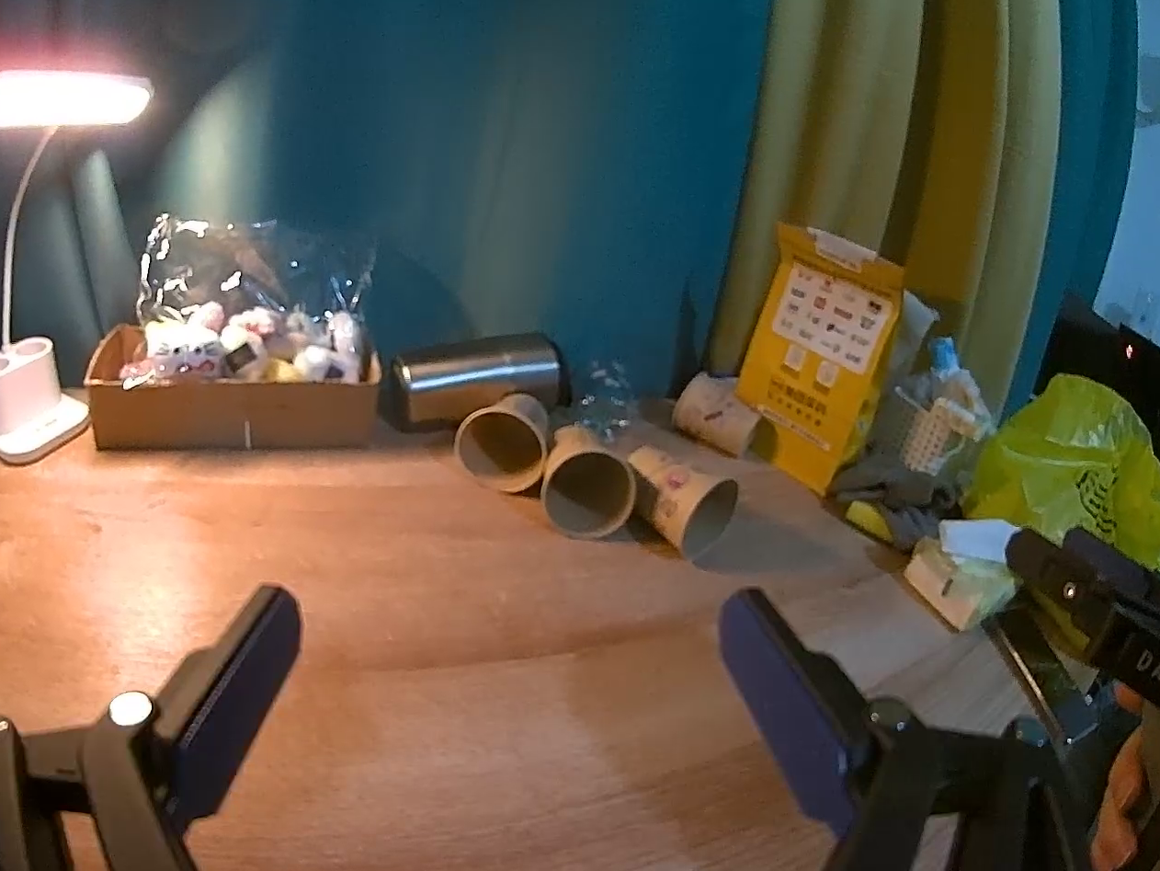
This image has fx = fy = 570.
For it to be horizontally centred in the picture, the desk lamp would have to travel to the right.
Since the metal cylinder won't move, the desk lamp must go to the right in the image to meet it.
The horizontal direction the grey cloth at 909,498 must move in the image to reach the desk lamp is left.
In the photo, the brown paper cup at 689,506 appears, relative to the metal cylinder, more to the right.
